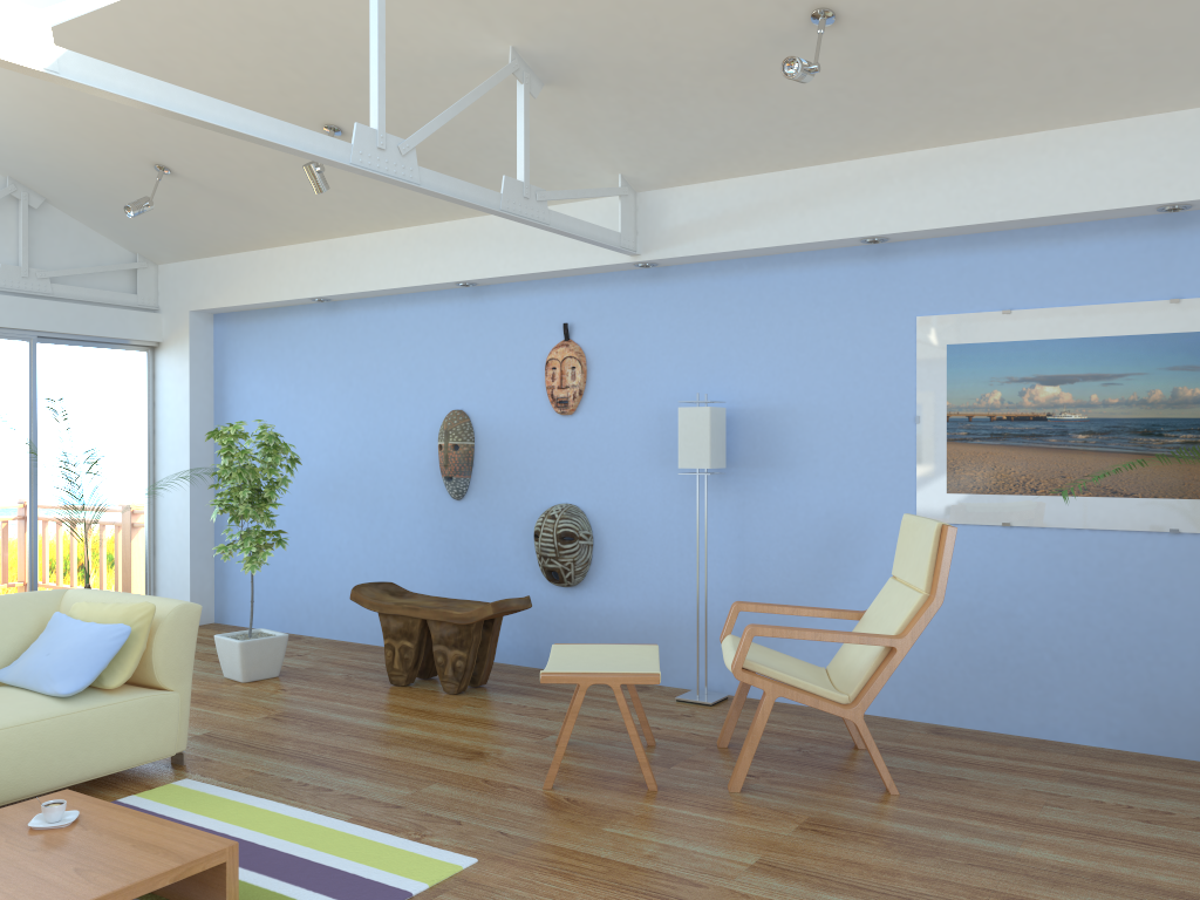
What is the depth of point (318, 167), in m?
5.206
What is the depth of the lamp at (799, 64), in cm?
385.5
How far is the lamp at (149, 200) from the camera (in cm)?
599.6
